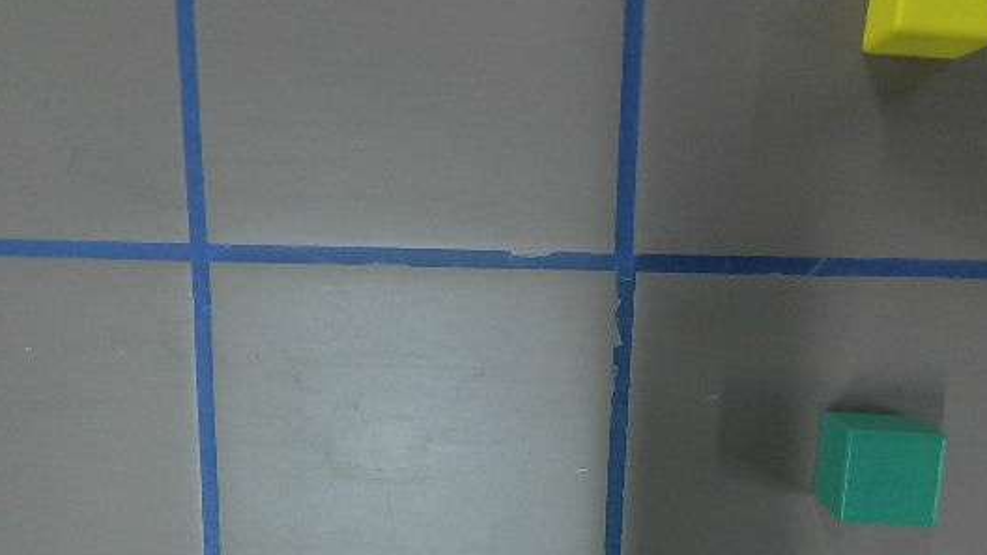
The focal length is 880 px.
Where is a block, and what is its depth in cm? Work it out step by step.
Position in the image: (881, 462)
Opposite edges: (818, 465), (943, 472)
Size in the image = √((943 − 818)² + (472 − 465)²) = 125 px
Real size ≈ 6.2 cm
Distance = focal length × real size ÷ size in the image = 880 × 6.2 ÷ 125 = 43.6 cm
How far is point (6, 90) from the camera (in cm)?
47.2
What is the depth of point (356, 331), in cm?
49.2
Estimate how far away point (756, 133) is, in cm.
45.4
